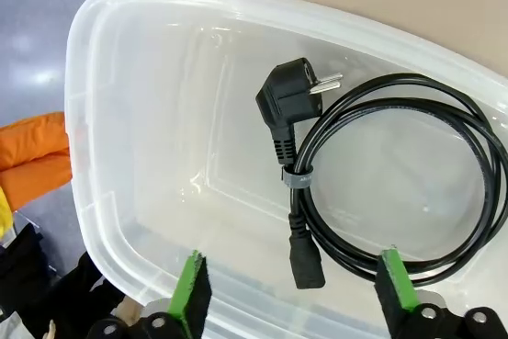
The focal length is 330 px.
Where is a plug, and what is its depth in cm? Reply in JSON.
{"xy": [288, 99], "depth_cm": 18.9}
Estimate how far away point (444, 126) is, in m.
0.210
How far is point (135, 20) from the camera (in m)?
0.147
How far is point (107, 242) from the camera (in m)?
0.218
